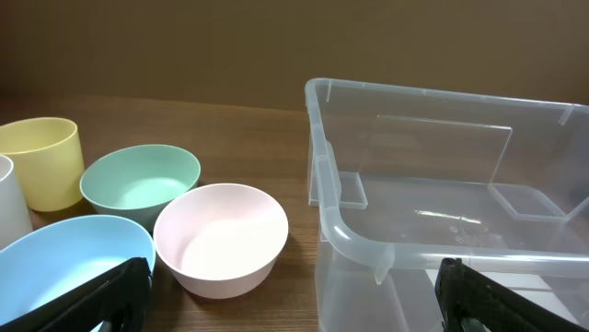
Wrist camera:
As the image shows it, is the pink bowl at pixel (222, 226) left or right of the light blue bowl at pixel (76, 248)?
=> Right
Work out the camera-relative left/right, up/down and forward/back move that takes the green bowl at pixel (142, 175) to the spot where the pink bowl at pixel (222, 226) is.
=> Right by 113 mm / down by 53 mm / back by 51 mm
